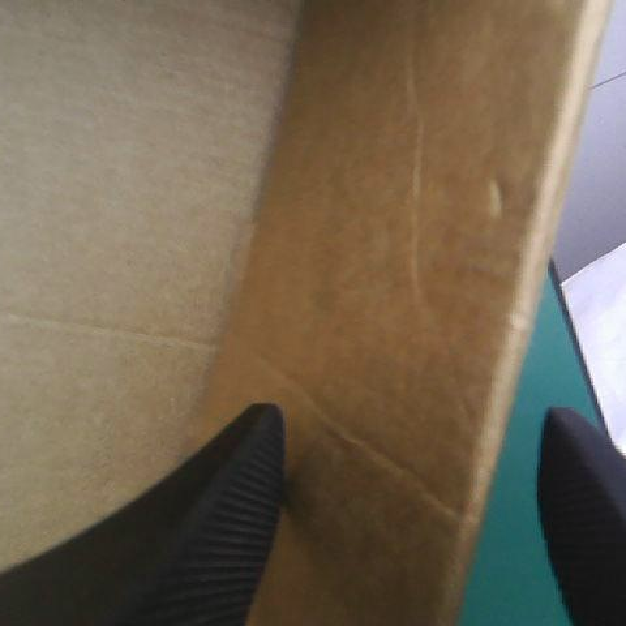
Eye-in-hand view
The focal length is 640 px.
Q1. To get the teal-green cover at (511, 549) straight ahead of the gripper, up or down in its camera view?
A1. down

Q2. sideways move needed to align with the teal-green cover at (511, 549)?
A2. 3 cm to the right

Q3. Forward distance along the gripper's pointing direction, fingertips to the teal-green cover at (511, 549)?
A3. 7 cm

